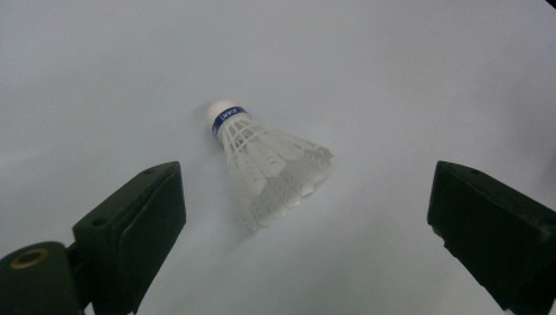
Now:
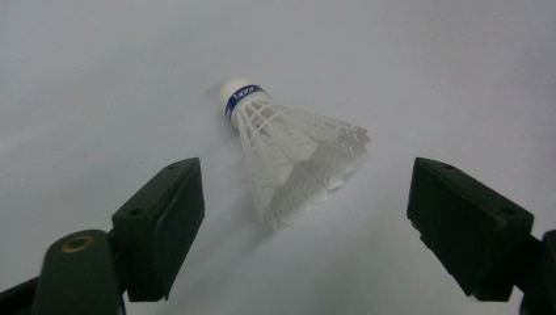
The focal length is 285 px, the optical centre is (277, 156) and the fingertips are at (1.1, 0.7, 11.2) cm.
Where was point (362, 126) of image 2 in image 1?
[326, 145]
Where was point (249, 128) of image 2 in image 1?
[232, 145]
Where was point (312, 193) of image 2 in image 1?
[287, 199]
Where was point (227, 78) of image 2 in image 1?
[213, 98]
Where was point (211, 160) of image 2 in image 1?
[198, 170]
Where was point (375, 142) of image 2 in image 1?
[338, 157]
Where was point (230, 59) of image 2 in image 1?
[216, 81]
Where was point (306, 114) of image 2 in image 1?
[279, 136]
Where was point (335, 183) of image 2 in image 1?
[306, 190]
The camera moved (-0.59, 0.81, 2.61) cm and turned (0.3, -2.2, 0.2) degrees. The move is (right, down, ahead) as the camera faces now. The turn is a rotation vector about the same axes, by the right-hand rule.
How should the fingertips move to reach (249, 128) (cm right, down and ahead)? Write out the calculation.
Match in image 1: (232, 145)
Lens distortion: small
With the camera's turn undone = (232, 145) rotated by (-0.3, 2.2, -0.2) degrees = (243, 147)
Shift in y = 147 − 128 = 19 px
Pixels from centre = 147 − 156 = -9 px
Depth = (focal length × move down − pixels from centre × move ahead) ÷ shift = (285 × 0.81 − (-9) × 2.61) ÷ 19 = (230.85 − (-23.49)) ÷ 19 = 254.34 ÷ 19 = 13.4 cm
Right of the camera = (x − centre x) × depth ÷ focal length = (249 − 277) × 13.4 ÷ 285 = -1.3 cm
Down from the camera = (y − centre y) × depth ÷ focal length = (128 − 156) × 13.4 ÷ 285 = -1.3 cm
Offset = (right, down, depth) − fingertips = (-1.3, -1.3, 13.4) − (1.1, 0.7, 11.2) = (-2.4, -2.0, 2.2) cm
Would closing now pinch that exact spot? no
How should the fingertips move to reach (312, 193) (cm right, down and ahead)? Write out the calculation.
Match in image 1: (287, 199)
Lens distortion: small
With the camera's turn undone = (287, 199) rotated by (-0.3, 2.2, -0.2) degrees = (298, 201)
Shift in x = 298 − 312 = -14 px
Pixels from centre = 298 − 277 = 21 px
Depth = (focal length × move right − pixels from centre × move ahead) ÷ shift = (285 × (-0.59) − 21 × 2.61) ÷ (-14) = (-168.15 − 54.81) ÷ (-14) = -222.96 ÷ (-14) = 15.9 cm
Right of the camera = (x − centre x) × depth ÷ focal length = (312 − 277) × 15.9 ÷ 285 = 2.0 cm
Down from the camera = (y − centre y) × depth ÷ focal length = (193 − 156) × 15.9 ÷ 285 = 2.1 cm
Offset = (right, down, depth) − fingertips = (2.0, 2.1, 15.9) − (1.1, 0.7, 11.2) = (0.9, 1.4, 4.7) cm
Would closing now pinch that exact spot? no
